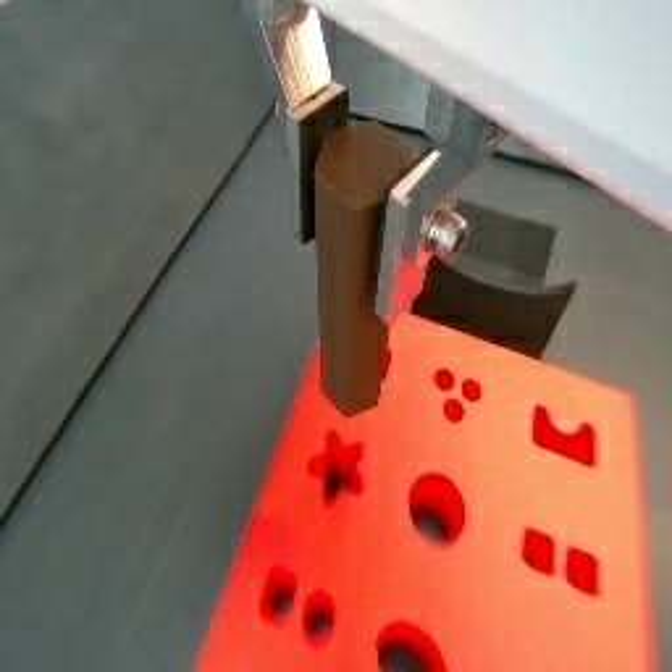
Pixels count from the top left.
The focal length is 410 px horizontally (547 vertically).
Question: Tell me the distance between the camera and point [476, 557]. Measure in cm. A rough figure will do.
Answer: 25 centimetres

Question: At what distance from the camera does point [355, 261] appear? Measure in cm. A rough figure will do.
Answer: 13 centimetres

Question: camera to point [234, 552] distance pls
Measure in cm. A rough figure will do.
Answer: 30 centimetres

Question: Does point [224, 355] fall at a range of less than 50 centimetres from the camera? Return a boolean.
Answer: true

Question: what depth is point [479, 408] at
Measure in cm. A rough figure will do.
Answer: 29 centimetres

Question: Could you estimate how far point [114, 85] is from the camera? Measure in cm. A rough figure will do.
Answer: 39 centimetres

